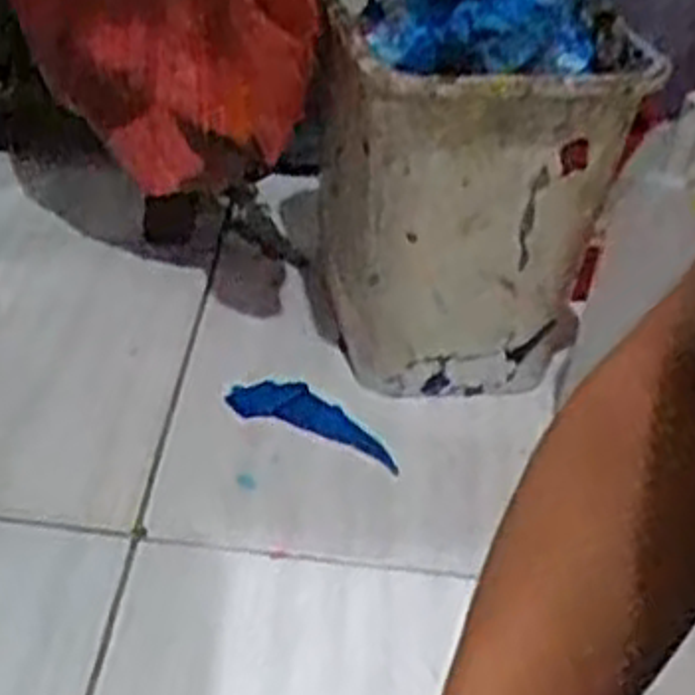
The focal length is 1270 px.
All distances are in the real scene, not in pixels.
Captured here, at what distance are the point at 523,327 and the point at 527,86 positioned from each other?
18.5 cm

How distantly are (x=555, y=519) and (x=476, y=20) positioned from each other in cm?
49.5

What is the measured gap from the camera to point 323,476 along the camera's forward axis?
2.877 feet

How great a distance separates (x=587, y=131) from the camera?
33.89 inches

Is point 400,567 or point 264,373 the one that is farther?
point 264,373

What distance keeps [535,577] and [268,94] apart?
0.569 meters

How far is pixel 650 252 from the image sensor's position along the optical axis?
0.841 m

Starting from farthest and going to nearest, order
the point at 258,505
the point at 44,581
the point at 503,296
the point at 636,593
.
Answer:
1. the point at 503,296
2. the point at 258,505
3. the point at 44,581
4. the point at 636,593

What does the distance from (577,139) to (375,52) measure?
0.158 metres

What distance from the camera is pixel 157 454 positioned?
0.863m

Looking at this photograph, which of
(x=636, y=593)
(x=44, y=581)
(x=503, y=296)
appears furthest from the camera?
(x=503, y=296)

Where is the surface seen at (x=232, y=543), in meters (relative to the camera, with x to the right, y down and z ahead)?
(-0.072, 0.124, 0.793)

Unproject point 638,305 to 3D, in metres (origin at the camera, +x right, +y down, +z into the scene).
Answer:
(0.181, -0.023, 0.845)

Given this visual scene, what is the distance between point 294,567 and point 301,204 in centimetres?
53.6

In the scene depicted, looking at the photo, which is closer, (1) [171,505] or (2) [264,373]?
(1) [171,505]

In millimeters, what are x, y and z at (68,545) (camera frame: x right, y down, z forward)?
(-173, 122, 770)

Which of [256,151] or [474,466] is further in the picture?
[256,151]

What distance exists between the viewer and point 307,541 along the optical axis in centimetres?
80.4

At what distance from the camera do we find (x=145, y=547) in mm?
772

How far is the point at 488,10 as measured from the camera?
0.890 m

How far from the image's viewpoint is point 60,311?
104.1 centimetres

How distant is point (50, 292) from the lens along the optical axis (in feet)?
3.488

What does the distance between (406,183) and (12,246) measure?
1.391 ft
